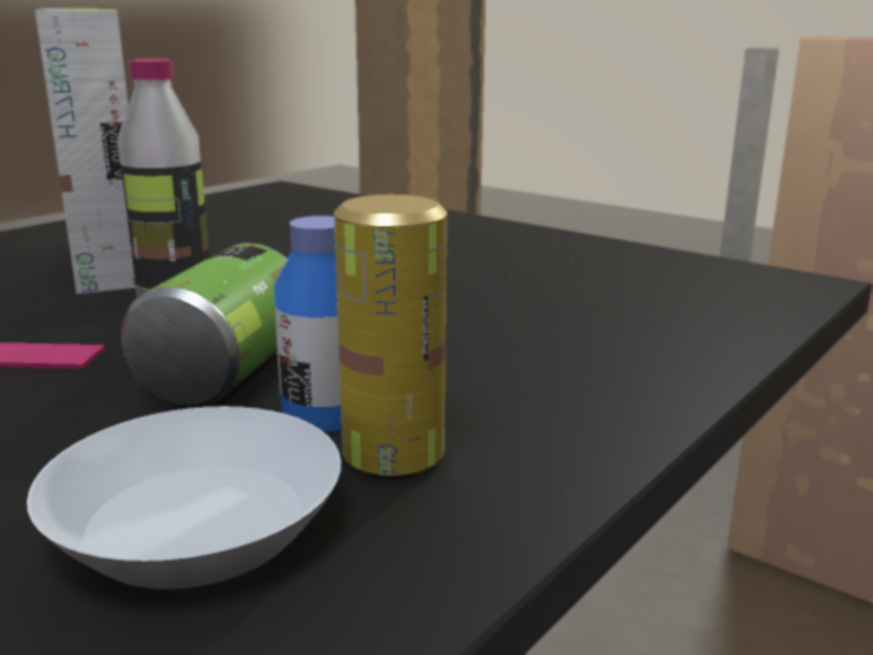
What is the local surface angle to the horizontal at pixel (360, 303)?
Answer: roughly 90°
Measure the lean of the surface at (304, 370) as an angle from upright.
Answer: roughly 0°
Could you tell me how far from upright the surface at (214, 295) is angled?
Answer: roughly 58°
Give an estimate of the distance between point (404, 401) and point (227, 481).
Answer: roughly 10cm
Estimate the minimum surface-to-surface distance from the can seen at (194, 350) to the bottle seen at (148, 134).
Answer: roughly 8cm
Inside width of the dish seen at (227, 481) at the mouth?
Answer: roughly 13cm
